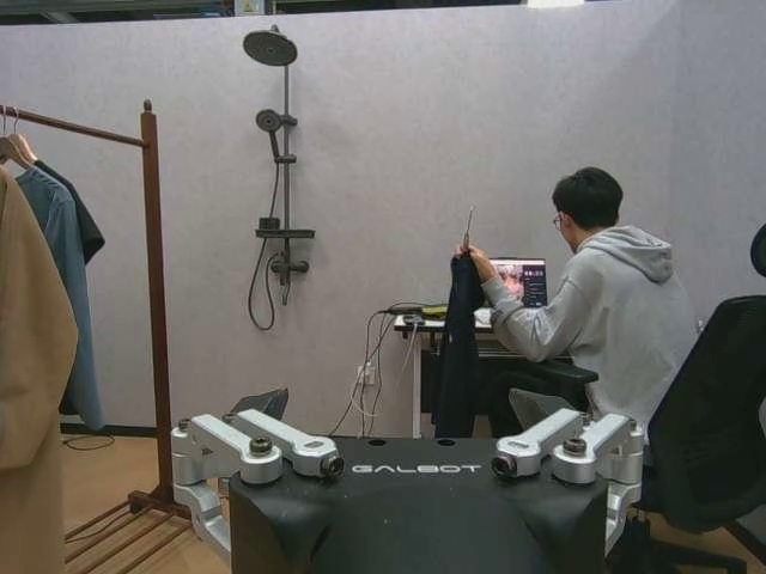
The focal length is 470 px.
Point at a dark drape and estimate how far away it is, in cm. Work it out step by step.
Location: (457, 347)
Endpoints: (441, 343), (476, 346)
Size in pixels = sqrt((476 - 441)^2 + (346 - 343)^2) = 35 px
Actual size: about 9.6 cm
Distance = focal length * actual size / size in pixels = 470 * 9.6 / 35 = 128.9 cm
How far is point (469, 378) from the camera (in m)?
1.30
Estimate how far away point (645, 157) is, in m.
2.18
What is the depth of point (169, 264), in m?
2.47
